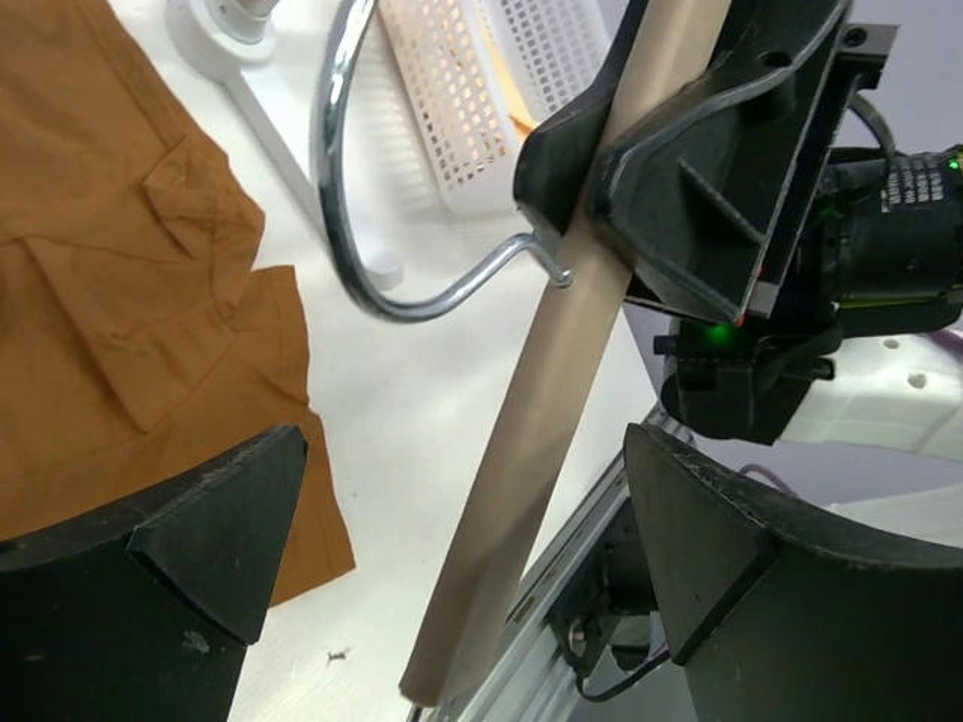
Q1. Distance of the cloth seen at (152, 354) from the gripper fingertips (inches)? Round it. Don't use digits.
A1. eight inches

